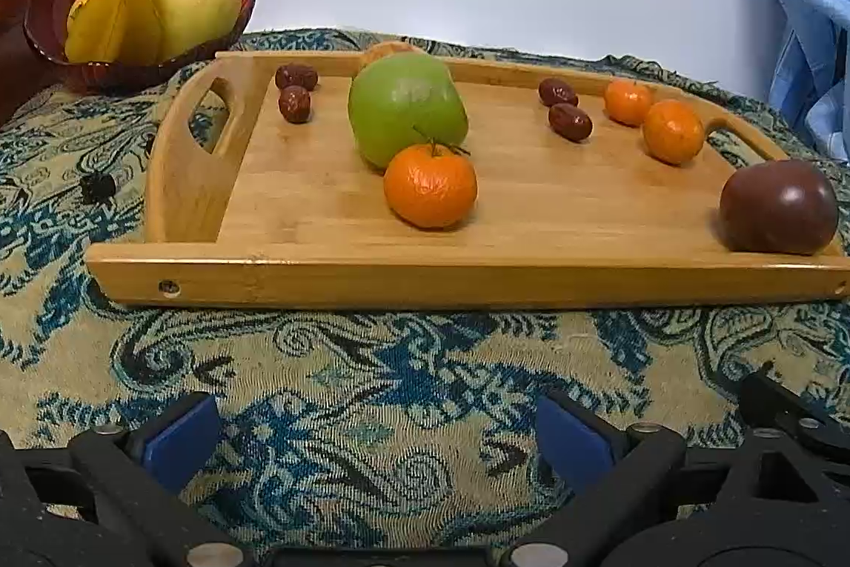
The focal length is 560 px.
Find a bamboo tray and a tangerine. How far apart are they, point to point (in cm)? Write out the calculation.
Bamboo tray: pixel (308, 272), depth ≈ 18.9 cm
Tangerine: pixel (428, 186), depth ≈ 22.3 cm
Difference in the image plane ≈ 5.6 cm
Depth difference = 22.3 - 18.9 = 3.4 cm
Straight-line distance = sqrt(difference in the image plane^2 + depth difference^2) = sqrt(5.6^2 + 3.4^2) = 6.6 cm
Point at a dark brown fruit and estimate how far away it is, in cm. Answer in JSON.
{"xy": [777, 206], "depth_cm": 20.9}
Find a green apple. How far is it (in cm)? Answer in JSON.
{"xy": [405, 109], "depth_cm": 24.0}
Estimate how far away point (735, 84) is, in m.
0.70
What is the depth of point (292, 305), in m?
0.20
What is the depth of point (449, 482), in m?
0.16
